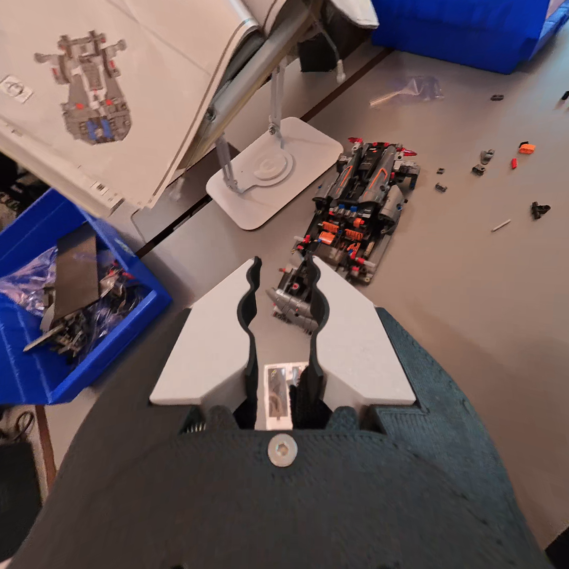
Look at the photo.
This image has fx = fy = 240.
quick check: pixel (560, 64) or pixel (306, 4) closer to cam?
pixel (306, 4)
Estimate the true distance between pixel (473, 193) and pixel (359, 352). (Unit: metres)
roughly 0.376 meters
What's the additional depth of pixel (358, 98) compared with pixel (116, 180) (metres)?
roughly 0.231 meters
